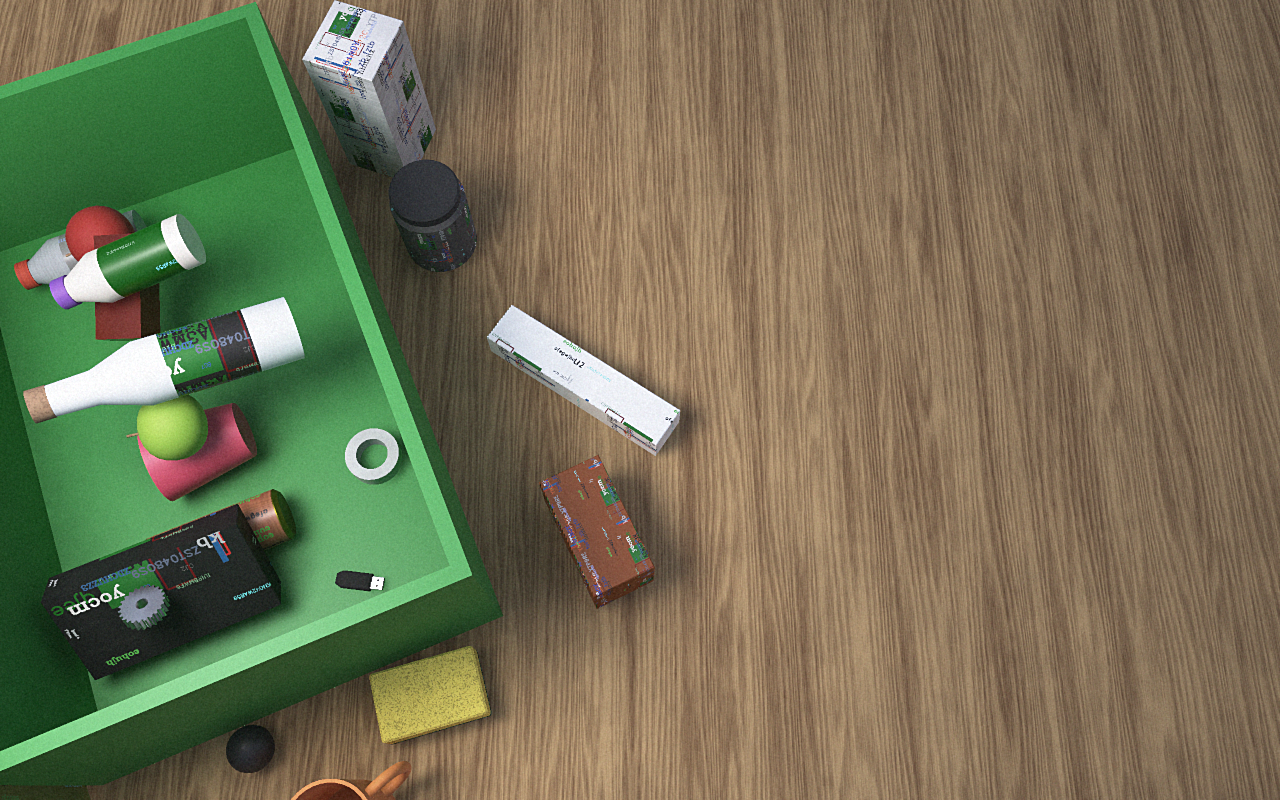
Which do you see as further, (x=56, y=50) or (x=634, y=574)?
(x=56, y=50)

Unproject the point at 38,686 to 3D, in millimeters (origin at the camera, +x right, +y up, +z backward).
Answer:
(-521, -248, -951)

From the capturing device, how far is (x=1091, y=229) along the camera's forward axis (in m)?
1.224

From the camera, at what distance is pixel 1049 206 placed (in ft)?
4.045

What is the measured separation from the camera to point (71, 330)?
1174 millimetres

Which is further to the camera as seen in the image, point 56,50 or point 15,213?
point 56,50

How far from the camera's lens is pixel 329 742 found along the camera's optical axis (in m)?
1.038

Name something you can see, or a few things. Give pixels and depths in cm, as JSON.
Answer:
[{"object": "box", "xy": [597, 531], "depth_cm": 103.3}, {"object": "bottle", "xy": [131, 264], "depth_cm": 101.2}]

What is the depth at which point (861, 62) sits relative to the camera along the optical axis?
1296 mm

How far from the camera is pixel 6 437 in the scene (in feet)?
3.555

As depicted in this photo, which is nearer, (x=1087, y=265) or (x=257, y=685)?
(x=257, y=685)

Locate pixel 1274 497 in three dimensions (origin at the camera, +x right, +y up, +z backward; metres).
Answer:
(0.648, -0.100, -1.122)

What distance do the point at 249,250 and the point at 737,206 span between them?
1.775 ft

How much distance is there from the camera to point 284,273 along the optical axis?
119.8 cm

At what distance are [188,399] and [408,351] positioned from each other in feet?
0.775

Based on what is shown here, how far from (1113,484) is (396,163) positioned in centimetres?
83.1

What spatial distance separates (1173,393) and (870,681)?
1.480 feet

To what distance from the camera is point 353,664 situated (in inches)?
39.18
